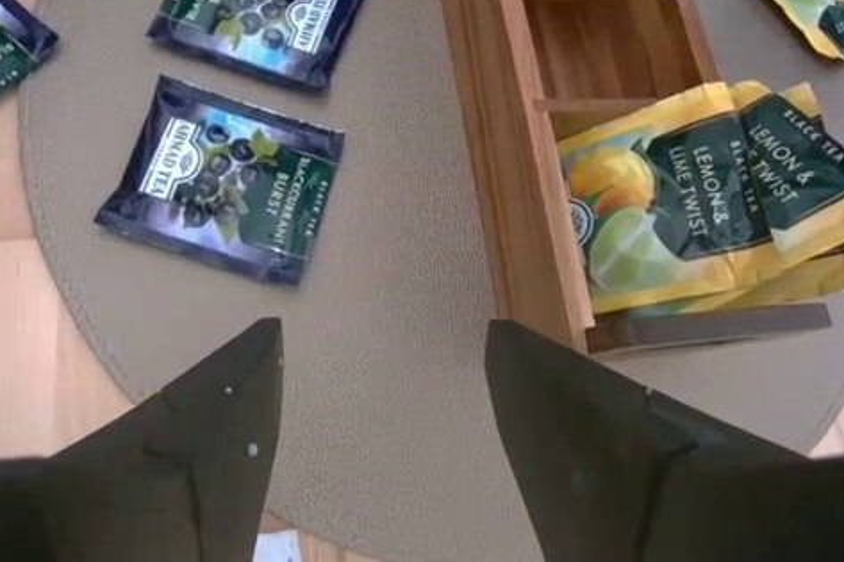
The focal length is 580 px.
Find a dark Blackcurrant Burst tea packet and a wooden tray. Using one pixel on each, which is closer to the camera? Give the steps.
Dark Blackcurrant Burst tea packet: at (222, 195), depth ≈ 21.4 cm
Wooden tray: at (579, 41), depth ≈ 25.5 cm
Compare the depths: 21.4 < 25.5
Answer: dark Blackcurrant Burst tea packet
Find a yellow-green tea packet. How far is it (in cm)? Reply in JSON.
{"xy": [673, 232], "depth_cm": 18.3}
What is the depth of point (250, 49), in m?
0.234
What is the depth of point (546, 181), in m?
0.184
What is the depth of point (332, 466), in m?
0.197
